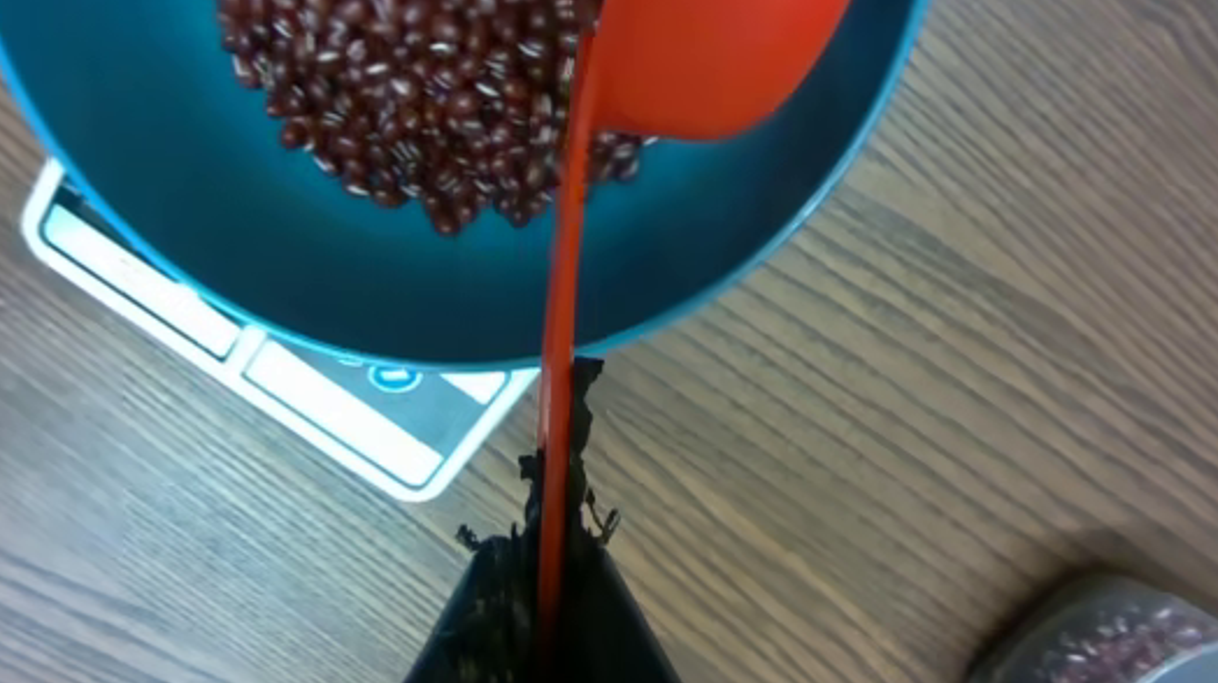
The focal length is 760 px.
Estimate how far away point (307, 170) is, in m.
0.18
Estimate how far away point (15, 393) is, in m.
0.25
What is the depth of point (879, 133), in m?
0.23
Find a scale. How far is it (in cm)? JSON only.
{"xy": [400, 421], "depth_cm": 23.5}
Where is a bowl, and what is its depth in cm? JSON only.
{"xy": [340, 270], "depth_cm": 16.8}
